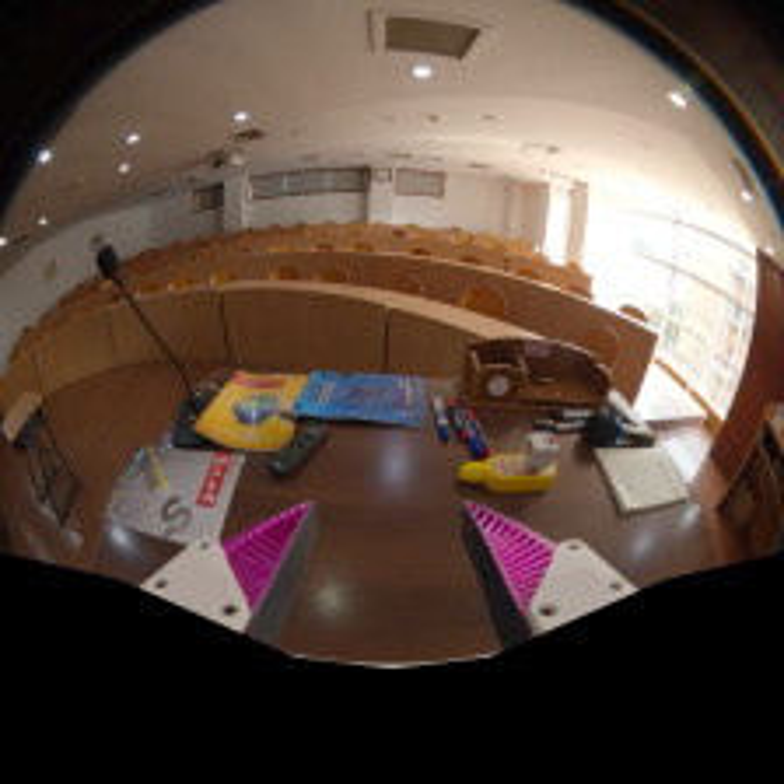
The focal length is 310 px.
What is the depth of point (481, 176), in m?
5.546
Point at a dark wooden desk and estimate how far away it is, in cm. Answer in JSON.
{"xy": [386, 579], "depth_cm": 33.8}
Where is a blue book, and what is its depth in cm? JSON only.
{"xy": [358, 397], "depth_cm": 69.4}
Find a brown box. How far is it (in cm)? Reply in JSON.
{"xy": [537, 369], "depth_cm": 74.5}
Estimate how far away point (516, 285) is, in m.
2.510
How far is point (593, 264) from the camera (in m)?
4.380
